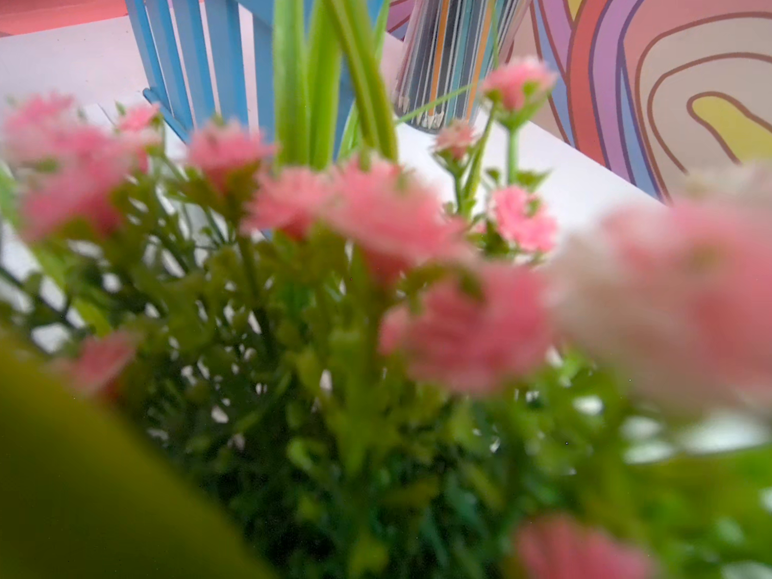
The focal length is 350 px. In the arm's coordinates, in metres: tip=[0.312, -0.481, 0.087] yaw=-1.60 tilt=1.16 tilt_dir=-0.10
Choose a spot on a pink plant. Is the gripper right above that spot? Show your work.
Pink plant: pixel (566, 553)
Where the gripper would land: (310, 501)
Offset right in the image ≈ 0.024 m
Offset up in the image ≈ -0.019 m
Image right, in the arm's axes = (cos(yaw), sin(yaw)) = (cos(-1.60), sin(-1.60)) = (-0.029, -1.000)
Image up, in the arm's axes = (-sin(yaw), cos(yaw)) = (1.000, -0.029)
Move = offset right × image right + offset up × image up = 0.024 × (-0.029, -1.000) + (-0.019) × (1.000, -0.029) = (-0.020, -0.023) m
Target = tip + move = (0.312, -0.481) + (-0.020, -0.023) = (0.292, -0.504) m
Distance to move = √((-0.020)² + (-0.023)²) = 0.030 m
Lined up (within 0.02 m)? 0.030 ≥ 0.02, so no
